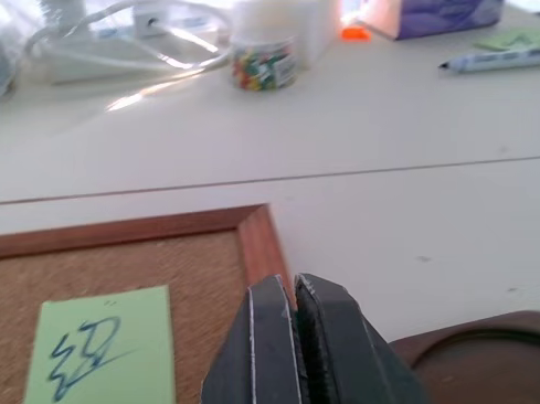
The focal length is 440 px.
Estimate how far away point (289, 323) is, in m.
0.075
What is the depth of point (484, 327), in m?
0.167
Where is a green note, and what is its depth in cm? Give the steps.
Pixel: (101, 392)
Edge pixels: (27, 392), (172, 372)
Span in the image = sqrt((172 - 27)^2 + (392 - 372)^2) = 146 px
Physical span: about 5.4 cm
Distance from the camera = focal length * physical span / span in the image = 440 * 5.4 / 146 = 16.3 cm
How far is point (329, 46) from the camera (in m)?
0.463
